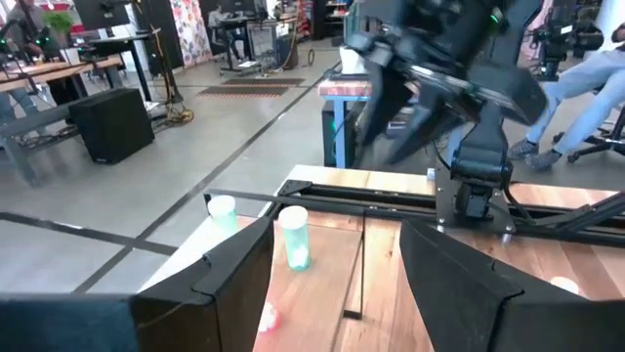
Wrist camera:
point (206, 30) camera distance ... 606.4 centimeters
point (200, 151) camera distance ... 308.6 centimeters
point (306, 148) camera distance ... 295.4 centimeters
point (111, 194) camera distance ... 247.3 centimeters
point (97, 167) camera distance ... 288.8 centimeters
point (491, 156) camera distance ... 50.1 centimeters
